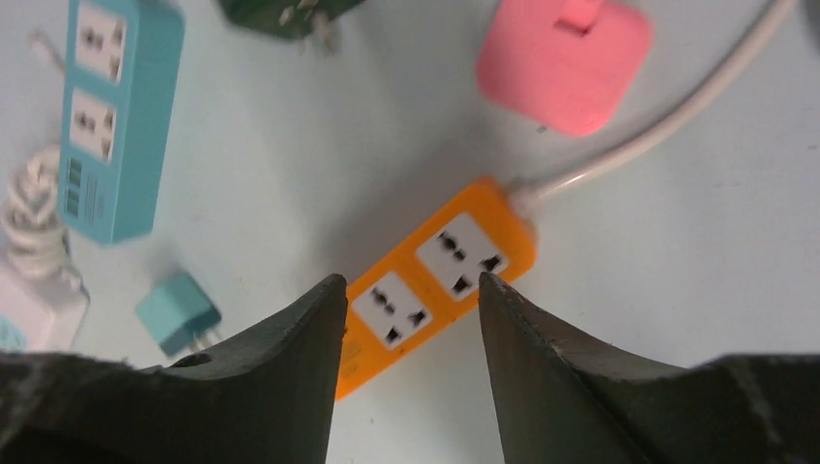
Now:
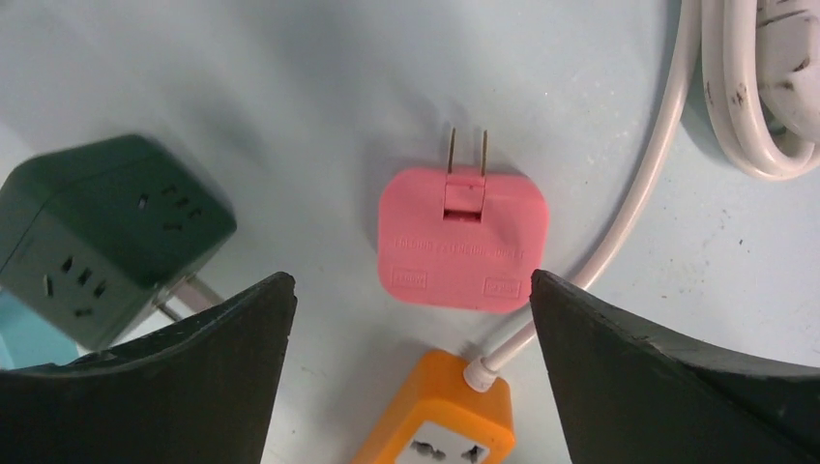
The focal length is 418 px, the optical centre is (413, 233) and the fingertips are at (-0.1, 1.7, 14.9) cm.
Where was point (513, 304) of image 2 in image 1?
[586, 128]
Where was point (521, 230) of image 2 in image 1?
[619, 55]
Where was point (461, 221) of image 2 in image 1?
[567, 33]
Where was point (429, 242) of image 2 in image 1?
[531, 45]
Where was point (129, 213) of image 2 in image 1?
out of view
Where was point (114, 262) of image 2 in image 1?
out of view
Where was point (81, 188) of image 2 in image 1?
out of view
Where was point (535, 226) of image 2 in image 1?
[633, 56]
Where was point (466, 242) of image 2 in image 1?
[565, 53]
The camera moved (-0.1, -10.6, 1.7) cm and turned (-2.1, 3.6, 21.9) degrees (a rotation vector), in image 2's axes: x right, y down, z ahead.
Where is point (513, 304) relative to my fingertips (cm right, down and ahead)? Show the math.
Same point in image 1: (586, 128)
Lens distortion: small
With the camera's turn undone = (586, 128) rotated by (2.1, -3.6, -21.9) degrees = (505, 62)
Parallax in y = 62 - 304 = -242 px
Pixels from centre = 62 - 233 = -171 px
Depth = (focal length * move down - pixels from centre * move ahead) / parallax = (418 * (-10.6) - (-171) * 1.7) / (-242) = (-4430.8 - (-290.7)) / (-242) = -4140.1 / (-242) = 17.1 cm
Right of the camera = (x - centre x) * depth / focal length = (513 - 413) * 17.1 / 418 = 4.1 cm
Down from the camera = (y - centre y) * depth / focal length = (304 - 233) * 17.1 / 418 = 2.9 cm
From the fingertips = (right, down, depth) - fingertips = (4.1, 2.9, 17.1) - (-0.1, 1.7, 14.9) = (4.2, 1.2, 2.2) cm
Would the fingertips close on that exact spot? no
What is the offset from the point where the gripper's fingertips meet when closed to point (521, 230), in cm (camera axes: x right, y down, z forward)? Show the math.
Same point in image 1: (619, 55)
Lens distortion: small
With the camera's turn undone = (619, 55) rotated by (2.1, -3.6, -21.9) degrees = (509, -18)
Parallax in y = -18 - 230 = -248 px
Pixels from centre = -18 - 233 = -251 px
Depth = (focal length * move down - pixels from centre * move ahead) / parallax = (418 * (-10.6) - (-251) * 1.7) / (-248) = (-4430.8 - (-426.7)) / (-248) = -4004.1 / (-248) = 16.1 cm
Right of the camera = (x - centre x) * depth / focal length = (521 - 413) * 16.1 / 418 = 4.2 cm
Down from the camera = (y - centre y) * depth / focal length = (230 - 233) * 16.1 / 418 = -0.1 cm
From the fingertips = (right, down, depth) - fingertips = (4.2, -0.1, 16.1) - (-0.1, 1.7, 14.9) = (4.3, -1.8, 1.2) cm
Would the fingertips close on that exact spot? no
